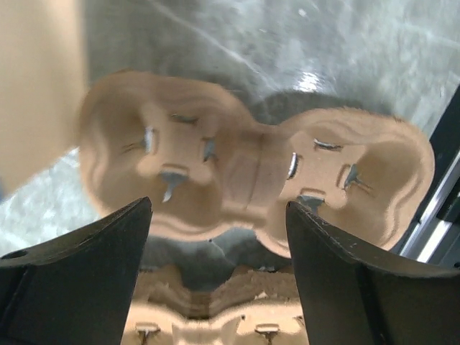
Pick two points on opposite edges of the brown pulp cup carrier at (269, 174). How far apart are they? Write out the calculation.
Real span ≈ 21.5 cm
Edges: (80, 140), (419, 202)
Apparent span = √((419 − 80)² + (202 − 140)²) = 345 px
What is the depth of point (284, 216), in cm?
21.2
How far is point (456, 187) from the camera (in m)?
0.220
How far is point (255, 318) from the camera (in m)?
0.241
